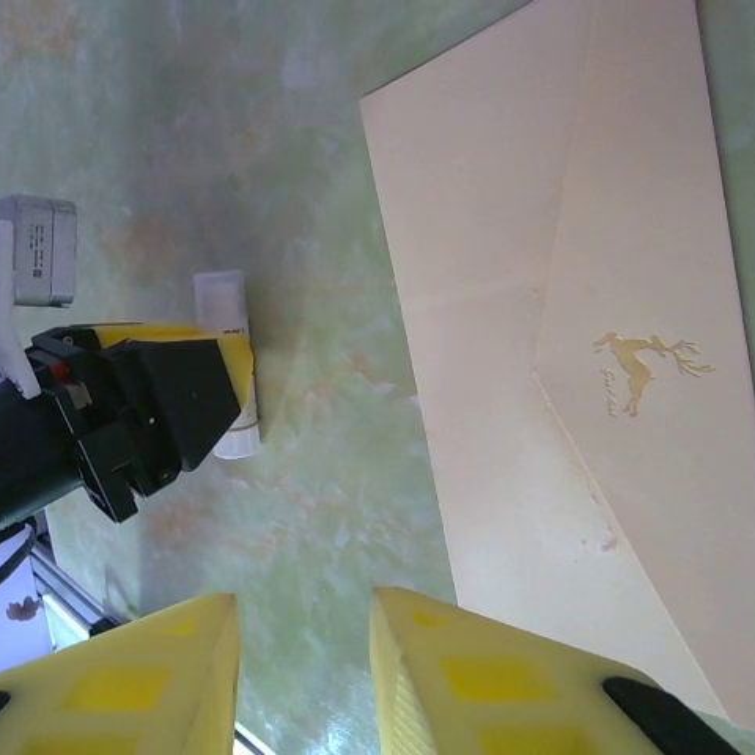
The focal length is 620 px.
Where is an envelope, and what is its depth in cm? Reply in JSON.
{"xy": [545, 158], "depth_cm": 18.6}
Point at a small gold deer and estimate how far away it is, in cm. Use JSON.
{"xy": [625, 349], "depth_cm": 18.0}
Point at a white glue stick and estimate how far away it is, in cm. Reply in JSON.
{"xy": [219, 291], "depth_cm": 31.4}
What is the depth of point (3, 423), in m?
0.242
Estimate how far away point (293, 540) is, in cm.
33.3
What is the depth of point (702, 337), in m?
0.165
